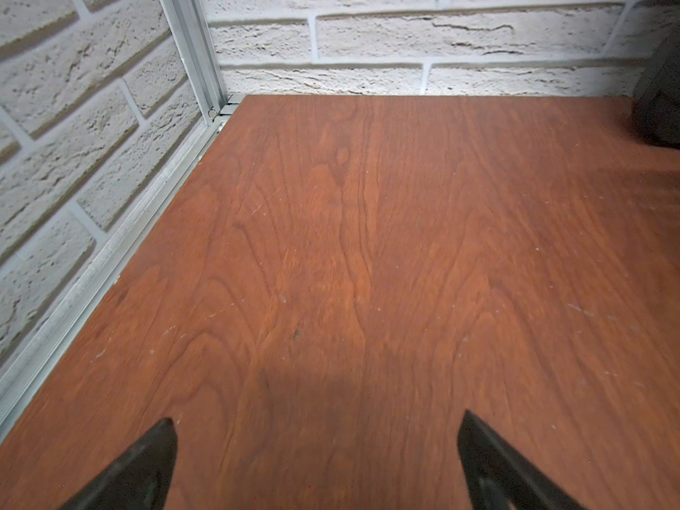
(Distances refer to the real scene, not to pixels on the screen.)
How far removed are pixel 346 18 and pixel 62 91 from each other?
0.992 ft

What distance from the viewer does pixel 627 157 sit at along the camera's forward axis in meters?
0.266

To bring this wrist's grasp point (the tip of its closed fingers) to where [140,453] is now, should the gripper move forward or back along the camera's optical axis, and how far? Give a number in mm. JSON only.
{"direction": "back", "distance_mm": 24}

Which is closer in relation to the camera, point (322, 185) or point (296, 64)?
point (322, 185)

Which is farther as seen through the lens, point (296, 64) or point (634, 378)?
point (296, 64)

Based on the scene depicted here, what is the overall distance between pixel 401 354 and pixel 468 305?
0.178ft

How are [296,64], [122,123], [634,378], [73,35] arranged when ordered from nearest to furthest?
[634,378] → [73,35] → [122,123] → [296,64]

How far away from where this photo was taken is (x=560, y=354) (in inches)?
6.53

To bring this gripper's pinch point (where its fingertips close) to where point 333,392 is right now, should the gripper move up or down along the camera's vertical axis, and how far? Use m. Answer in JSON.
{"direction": "down", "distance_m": 0.019}

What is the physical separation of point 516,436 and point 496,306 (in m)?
0.068

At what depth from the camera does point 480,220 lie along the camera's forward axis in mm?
230

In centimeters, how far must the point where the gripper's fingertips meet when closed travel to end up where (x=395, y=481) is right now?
6.7

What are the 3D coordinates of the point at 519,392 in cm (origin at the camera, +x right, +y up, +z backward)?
(9.3, -6.7, -15.4)

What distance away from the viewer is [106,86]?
0.260 metres

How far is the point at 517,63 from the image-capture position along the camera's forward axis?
1.176 feet

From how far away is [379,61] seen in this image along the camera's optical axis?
37.4cm

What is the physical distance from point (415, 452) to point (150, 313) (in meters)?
0.183

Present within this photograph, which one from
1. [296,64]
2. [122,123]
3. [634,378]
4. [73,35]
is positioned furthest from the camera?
[296,64]

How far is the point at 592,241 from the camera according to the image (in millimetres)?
212

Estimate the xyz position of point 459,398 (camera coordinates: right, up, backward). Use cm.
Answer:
(6.2, -7.1, -15.3)

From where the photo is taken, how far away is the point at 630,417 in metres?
0.147

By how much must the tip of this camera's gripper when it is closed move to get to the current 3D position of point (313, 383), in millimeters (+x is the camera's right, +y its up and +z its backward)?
(-9, -16, -65)

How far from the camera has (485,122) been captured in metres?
0.312

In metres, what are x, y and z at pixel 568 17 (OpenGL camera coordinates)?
(0.242, 0.238, -0.326)

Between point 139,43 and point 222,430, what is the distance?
364 mm

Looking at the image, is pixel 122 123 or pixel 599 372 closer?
pixel 599 372

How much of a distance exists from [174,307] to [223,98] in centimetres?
33.6
